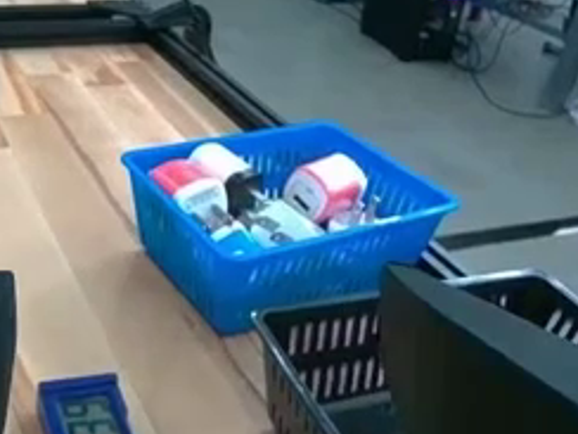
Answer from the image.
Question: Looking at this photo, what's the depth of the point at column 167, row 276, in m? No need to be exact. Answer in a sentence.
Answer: From the viewpoint of this photo, the point at column 167, row 276 is 0.43 metres away.

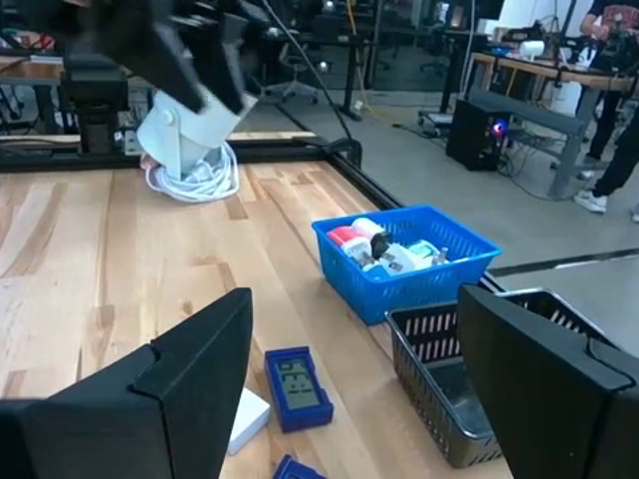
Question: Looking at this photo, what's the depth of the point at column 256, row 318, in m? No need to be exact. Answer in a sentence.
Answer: From the viewpoint of this photo, the point at column 256, row 318 is 0.39 metres away.

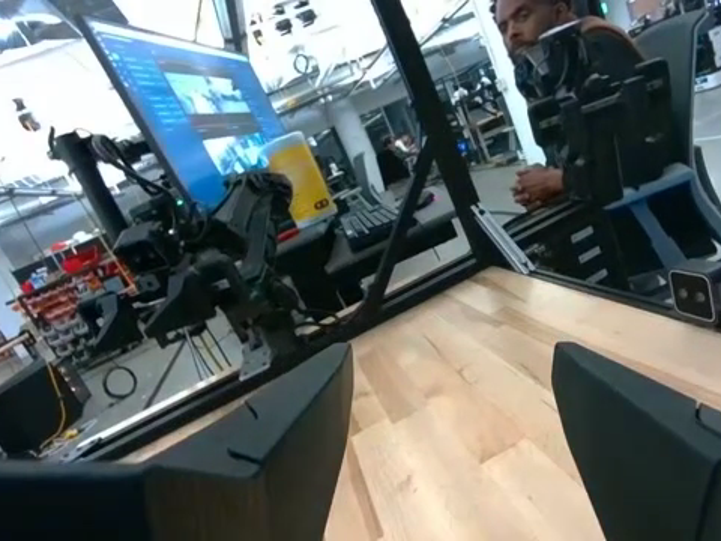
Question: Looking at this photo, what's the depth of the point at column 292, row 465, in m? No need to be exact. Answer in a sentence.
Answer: From the viewpoint of this photo, the point at column 292, row 465 is 0.07 metres away.

